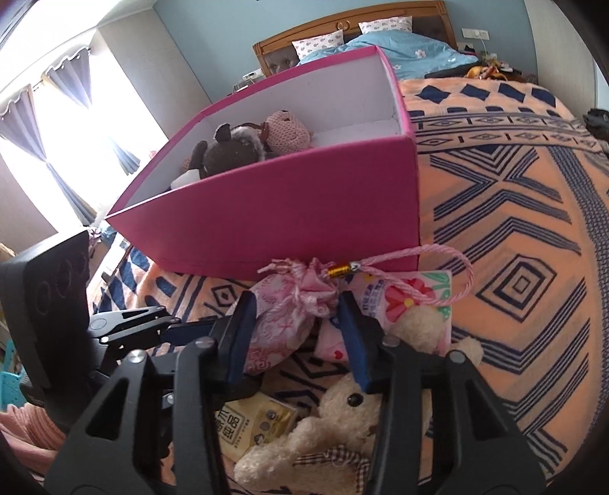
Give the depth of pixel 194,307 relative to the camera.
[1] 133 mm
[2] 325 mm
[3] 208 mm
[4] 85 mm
3
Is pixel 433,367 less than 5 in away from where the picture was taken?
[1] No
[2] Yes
2
